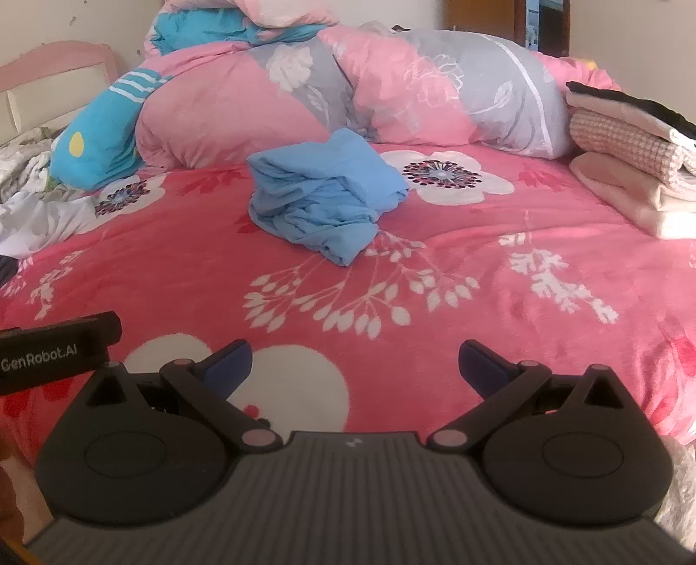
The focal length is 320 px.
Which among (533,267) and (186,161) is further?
(186,161)

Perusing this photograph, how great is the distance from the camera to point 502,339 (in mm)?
227

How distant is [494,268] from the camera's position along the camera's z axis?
0.296 metres

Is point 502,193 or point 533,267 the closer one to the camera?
point 533,267

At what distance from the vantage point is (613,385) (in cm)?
6.4

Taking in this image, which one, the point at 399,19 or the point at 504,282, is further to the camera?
the point at 399,19

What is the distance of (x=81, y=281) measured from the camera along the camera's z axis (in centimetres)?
29.4

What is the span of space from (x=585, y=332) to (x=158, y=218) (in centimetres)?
55.3

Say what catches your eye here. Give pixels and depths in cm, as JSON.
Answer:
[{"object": "pink flowered bedspread", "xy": [435, 270], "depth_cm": 30.1}, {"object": "crumpled light-blue garment", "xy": [322, 200], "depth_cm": 35.2}]

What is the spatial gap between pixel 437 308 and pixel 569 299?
0.433 feet

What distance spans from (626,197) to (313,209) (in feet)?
1.738

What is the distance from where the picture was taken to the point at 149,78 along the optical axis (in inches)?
18.62

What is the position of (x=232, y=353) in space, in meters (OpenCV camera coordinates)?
(-0.045, 0.032, 0.113)

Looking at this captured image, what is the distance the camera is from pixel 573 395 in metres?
0.063

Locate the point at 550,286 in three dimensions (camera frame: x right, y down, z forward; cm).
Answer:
(18.9, 1.7, 27.1)

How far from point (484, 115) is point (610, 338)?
489mm

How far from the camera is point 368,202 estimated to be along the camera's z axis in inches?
14.18

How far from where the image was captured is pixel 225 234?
377mm
